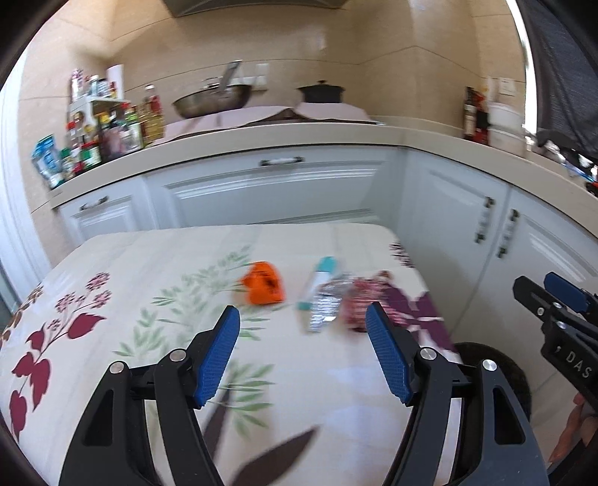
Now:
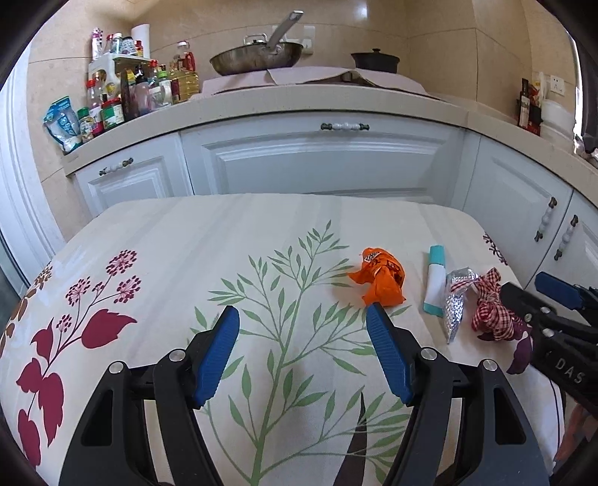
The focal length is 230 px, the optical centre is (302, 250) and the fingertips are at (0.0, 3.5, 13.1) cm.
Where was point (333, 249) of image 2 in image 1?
[243, 266]
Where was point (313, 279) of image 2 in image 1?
[222, 287]
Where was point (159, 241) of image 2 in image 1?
[124, 266]
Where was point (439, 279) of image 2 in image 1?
[320, 283]
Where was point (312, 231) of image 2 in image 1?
[230, 254]
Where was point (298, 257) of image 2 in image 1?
[216, 272]
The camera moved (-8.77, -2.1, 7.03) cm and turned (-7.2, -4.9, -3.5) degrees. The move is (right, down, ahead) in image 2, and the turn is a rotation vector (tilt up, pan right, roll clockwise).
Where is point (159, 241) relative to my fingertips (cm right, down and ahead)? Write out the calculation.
Same point in image 1: (124, 266)
Lens distortion: too large to triangulate
Estimated depth ≈ 26.9 cm
Right of the camera ≈ -19.5 cm
Down from the camera ≈ -1.3 cm
From the fingertips = (right, down, depth) - fingertips = (-19.5, -1.3, 26.9) - (0.0, 3.5, 13.1) = (-19.5, -4.8, 13.8) cm
Would the fingertips close on that exact spot? no
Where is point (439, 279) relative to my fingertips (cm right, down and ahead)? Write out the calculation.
Same point in image 1: (320, 283)
Lens distortion: too large to triangulate
Estimated depth ≈ 18.9 cm
Right of the camera ≈ 13.1 cm
Down from the camera ≈ 2.7 cm
From the fingertips = (right, down, depth) - fingertips = (13.1, 2.7, 18.9) - (0.0, 3.5, 13.1) = (13.1, -0.8, 5.8) cm
Would the fingertips close on that exact spot? no
